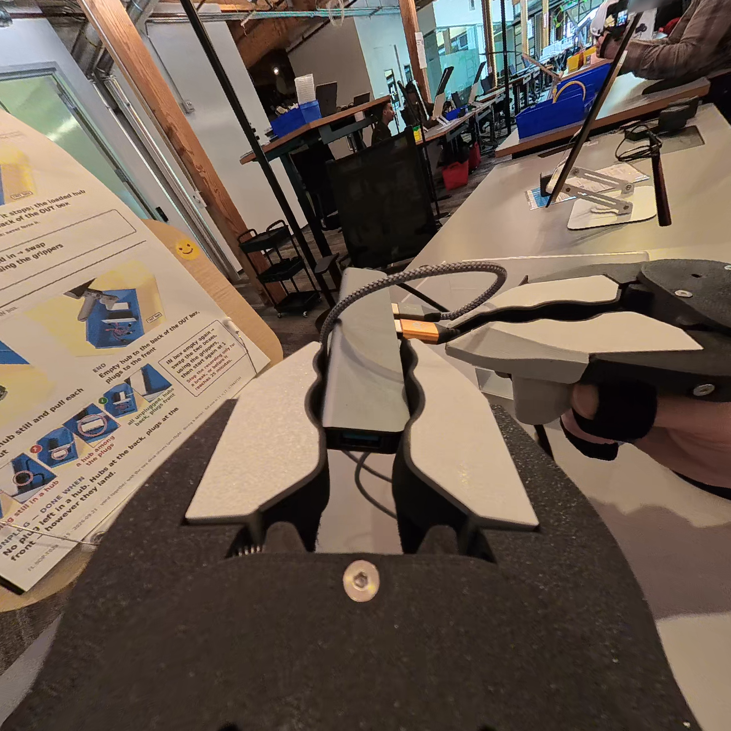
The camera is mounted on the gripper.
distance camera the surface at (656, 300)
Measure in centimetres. 14.7 cm
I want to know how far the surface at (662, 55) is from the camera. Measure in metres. 1.312 m
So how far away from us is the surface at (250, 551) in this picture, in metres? 0.065 m
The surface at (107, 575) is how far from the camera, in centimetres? 5.3 cm
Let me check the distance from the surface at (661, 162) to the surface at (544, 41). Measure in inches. 241.0 in
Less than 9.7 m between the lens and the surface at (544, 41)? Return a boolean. true
